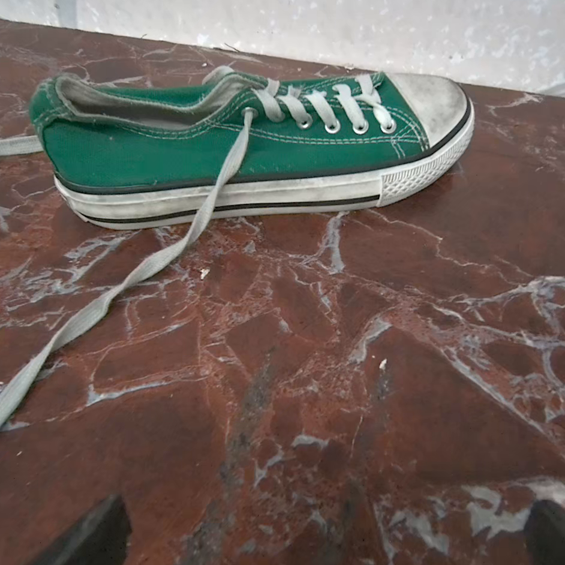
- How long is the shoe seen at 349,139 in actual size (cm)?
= 24.7
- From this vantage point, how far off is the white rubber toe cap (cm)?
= 26.4
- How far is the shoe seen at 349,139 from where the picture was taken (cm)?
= 24.6
